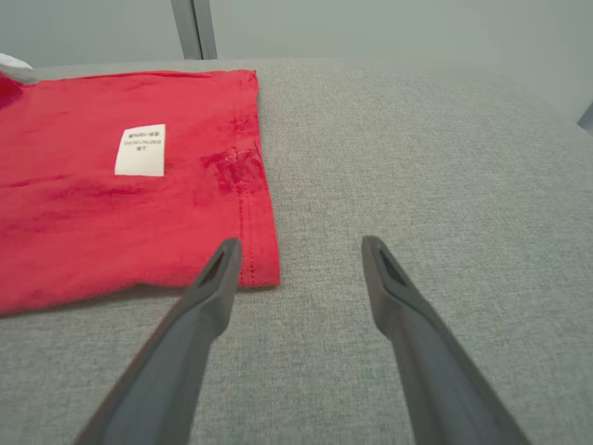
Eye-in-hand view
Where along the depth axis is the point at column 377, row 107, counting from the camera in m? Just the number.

0.272

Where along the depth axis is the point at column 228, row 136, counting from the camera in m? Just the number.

0.213

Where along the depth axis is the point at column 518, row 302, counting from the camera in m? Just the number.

0.155

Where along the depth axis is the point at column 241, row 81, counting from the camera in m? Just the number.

0.273

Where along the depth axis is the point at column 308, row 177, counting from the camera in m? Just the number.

0.202

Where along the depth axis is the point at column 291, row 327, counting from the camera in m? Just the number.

0.140

